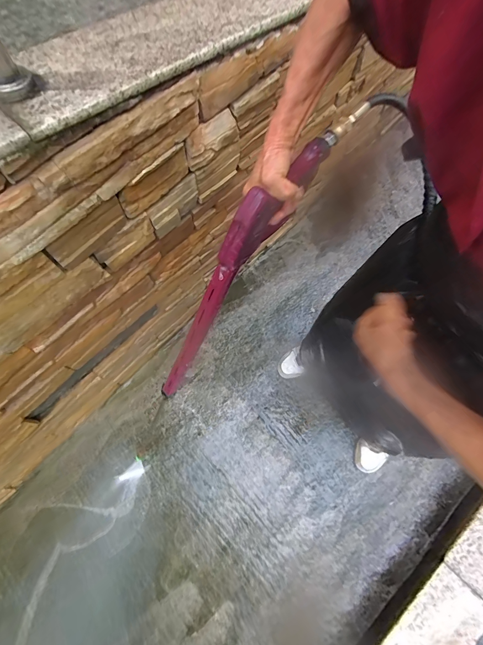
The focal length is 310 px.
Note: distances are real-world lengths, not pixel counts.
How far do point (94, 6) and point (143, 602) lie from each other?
5.776 ft

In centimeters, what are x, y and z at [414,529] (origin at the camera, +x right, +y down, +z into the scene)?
(57.2, 68.1, 103.8)

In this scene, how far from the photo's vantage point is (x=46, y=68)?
0.448 m

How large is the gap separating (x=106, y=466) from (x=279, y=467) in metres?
0.633

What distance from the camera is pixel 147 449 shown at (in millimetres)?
1148

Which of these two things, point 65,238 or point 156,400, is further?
point 156,400

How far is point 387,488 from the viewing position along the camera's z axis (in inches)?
42.48

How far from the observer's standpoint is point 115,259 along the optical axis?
68.2 centimetres

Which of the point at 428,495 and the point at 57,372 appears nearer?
the point at 57,372

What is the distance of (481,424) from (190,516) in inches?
41.39

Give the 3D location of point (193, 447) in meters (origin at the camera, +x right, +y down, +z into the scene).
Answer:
(-0.173, 0.453, 1.138)

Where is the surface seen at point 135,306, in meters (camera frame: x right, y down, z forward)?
(-0.299, -0.044, 0.888)

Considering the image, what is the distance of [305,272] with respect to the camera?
4.286 feet

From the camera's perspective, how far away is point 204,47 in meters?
0.500

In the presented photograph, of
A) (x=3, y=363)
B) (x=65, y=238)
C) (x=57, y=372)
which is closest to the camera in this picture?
(x=65, y=238)

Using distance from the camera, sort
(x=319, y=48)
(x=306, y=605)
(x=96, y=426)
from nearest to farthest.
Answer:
(x=319, y=48), (x=306, y=605), (x=96, y=426)

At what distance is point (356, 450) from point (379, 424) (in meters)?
0.317

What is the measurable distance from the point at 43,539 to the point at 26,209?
3.981 feet

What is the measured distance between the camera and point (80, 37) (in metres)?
0.483

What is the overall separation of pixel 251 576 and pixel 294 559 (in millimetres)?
152

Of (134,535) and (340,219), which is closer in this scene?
(134,535)

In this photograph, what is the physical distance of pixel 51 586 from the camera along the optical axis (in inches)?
41.86

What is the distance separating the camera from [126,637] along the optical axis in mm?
1017
